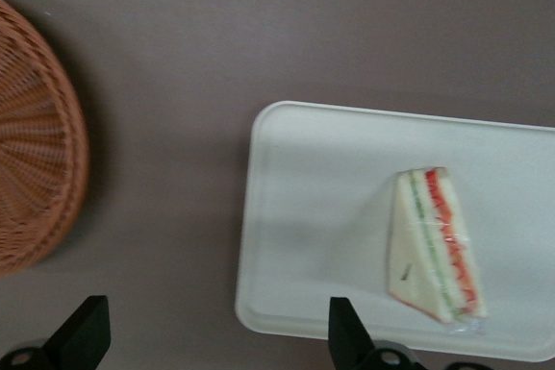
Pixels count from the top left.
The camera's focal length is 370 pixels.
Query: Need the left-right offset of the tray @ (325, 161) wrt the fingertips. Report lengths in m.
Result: Right: 0.091 m.
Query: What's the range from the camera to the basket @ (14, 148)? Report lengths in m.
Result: Around 0.382 m.
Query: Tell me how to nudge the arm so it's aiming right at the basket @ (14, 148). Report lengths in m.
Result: Left: 0.229 m, then up: 0.049 m.
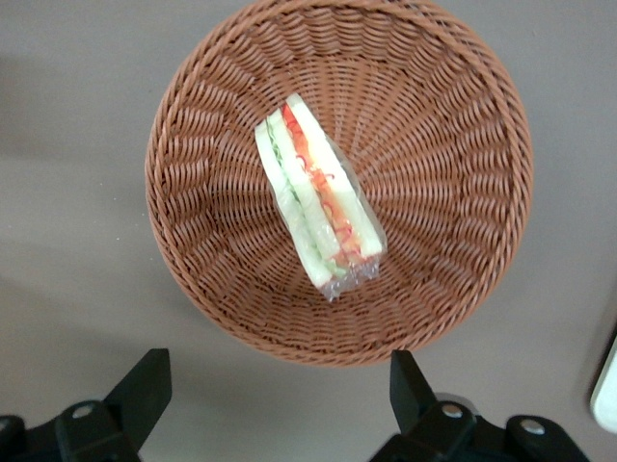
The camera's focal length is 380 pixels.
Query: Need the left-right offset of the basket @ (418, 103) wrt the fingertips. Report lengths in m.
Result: Right: 0.100 m.
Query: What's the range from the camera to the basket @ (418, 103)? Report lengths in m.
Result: Around 0.301 m.
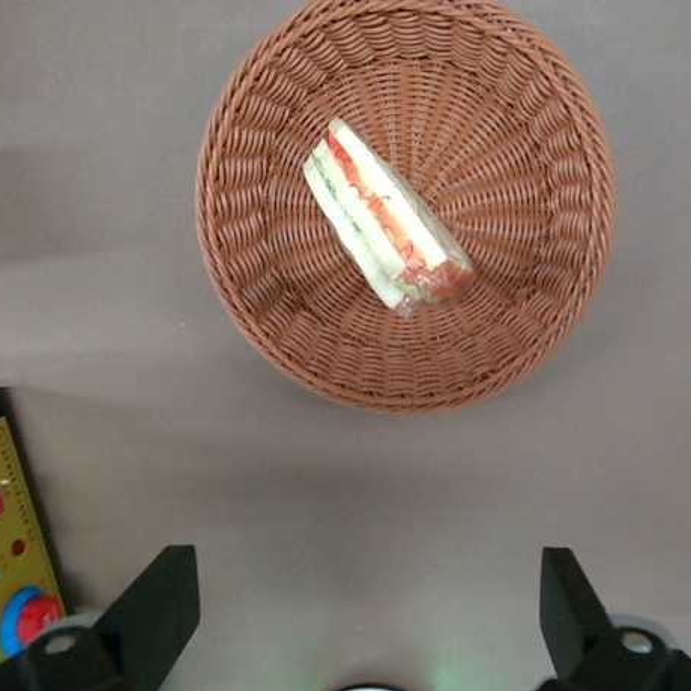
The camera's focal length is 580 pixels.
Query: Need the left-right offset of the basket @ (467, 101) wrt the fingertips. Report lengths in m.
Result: Right: 0.050 m.
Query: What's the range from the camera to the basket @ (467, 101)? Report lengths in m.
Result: Around 0.415 m.
